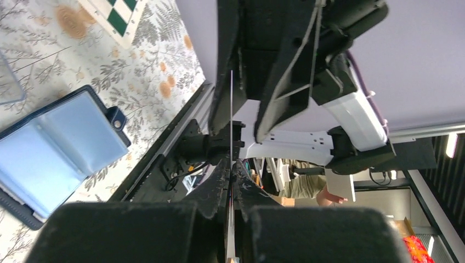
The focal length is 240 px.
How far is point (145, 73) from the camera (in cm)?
48.3
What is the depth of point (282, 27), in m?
0.186
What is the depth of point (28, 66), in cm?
28.0
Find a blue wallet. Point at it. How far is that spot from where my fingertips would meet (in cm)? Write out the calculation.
Where the fingertips would meet: pixel (230, 163), depth ≈ 14.9 cm
Blue wallet: pixel (68, 139), depth ≈ 29.2 cm
Ahead = object depth - fingertip depth = 29.2 - 14.9 = 14.3 cm
Right of the fingertips ≈ -20.4 cm
Down from the fingertips ≈ -1.1 cm
Straight-line distance = sqrt(ahead^2 + right^2 + down^2) = sqrt(14.3^2 + (-20.4)^2 + (-1.1)^2) = 24.9 cm
